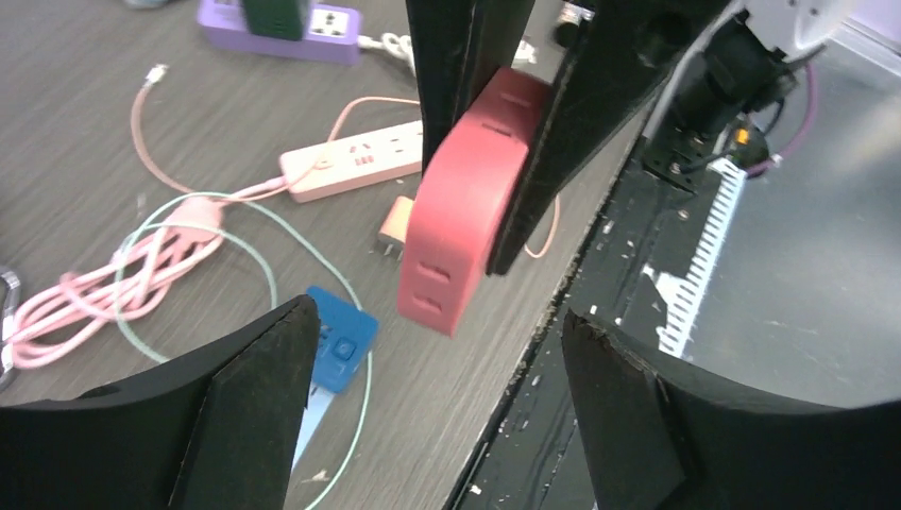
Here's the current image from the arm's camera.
the depth at the red plug adapter @ x=468, y=202? Answer in inches. Roughly is fine. Number only.
4
the depth at the purple power strip @ x=332, y=48? Answer in inches. Roughly is fine. Number only.
19
Operator question: is the purple power strip @ x=332, y=48 on the right of the gripper?
no
